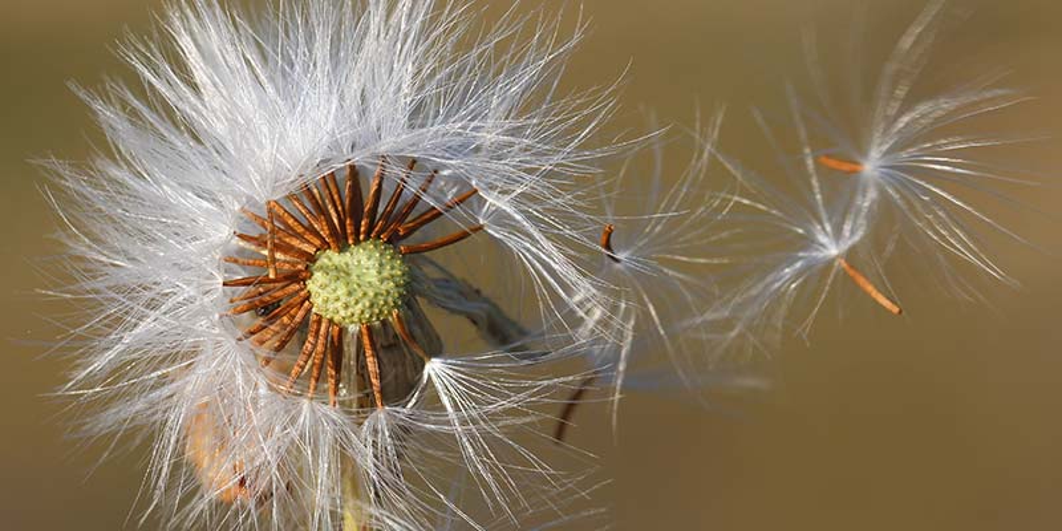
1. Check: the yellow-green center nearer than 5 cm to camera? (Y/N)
N
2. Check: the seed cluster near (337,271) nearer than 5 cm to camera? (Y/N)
N
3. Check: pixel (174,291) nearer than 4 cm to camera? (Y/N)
N
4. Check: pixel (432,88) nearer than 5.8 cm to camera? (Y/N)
N
